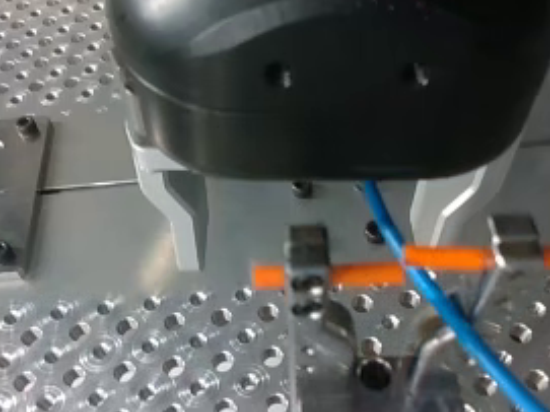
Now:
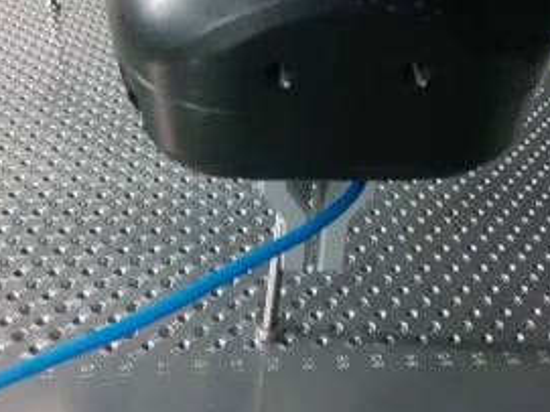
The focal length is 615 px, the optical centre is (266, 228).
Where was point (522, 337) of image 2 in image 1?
out of view
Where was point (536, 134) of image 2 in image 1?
out of view
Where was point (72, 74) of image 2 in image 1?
out of view
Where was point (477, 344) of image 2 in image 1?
out of view
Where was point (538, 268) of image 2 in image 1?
out of view
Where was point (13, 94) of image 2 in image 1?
out of view
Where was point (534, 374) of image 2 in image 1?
out of view
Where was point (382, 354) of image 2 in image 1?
out of view
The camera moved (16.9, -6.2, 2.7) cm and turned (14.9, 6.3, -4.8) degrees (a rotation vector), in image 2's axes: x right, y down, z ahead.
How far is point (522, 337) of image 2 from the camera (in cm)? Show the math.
Same point in image 1: out of view, so can't triangulate
Depth by eye ≈ 37.2 cm
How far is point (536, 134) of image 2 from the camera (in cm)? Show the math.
Same point in image 1: out of view, so can't triangulate
Depth by eye ≈ 56.2 cm
